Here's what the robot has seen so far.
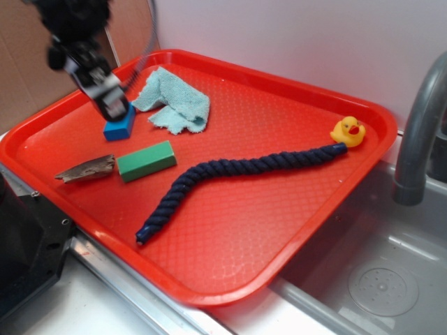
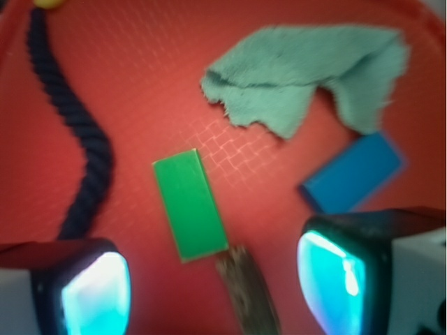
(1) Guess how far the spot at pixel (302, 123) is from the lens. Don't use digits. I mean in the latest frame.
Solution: one hundred sixty-four millimetres
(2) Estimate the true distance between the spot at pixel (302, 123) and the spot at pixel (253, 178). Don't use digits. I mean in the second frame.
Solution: fifty-three millimetres
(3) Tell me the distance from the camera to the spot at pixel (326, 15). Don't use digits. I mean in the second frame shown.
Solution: one hundred seventy-six millimetres
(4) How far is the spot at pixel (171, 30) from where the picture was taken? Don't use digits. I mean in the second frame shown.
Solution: one hundred seventy-nine millimetres
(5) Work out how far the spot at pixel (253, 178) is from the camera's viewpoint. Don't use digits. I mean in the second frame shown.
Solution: one hundred sixty-one millimetres
